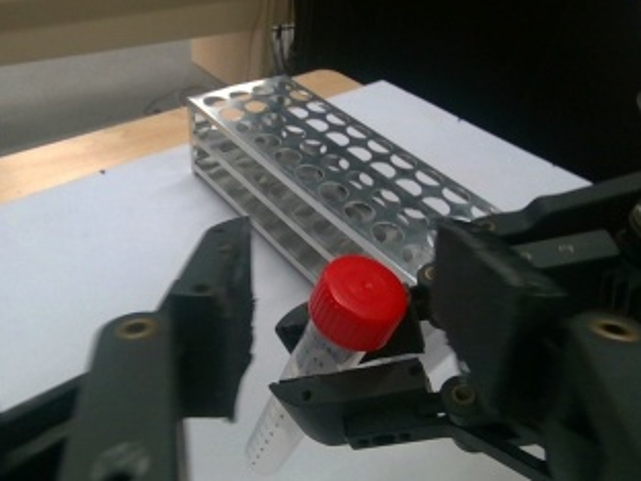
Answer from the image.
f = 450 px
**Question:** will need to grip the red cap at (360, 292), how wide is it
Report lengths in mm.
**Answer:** 20

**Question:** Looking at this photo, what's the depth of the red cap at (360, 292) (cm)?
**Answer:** 10.0

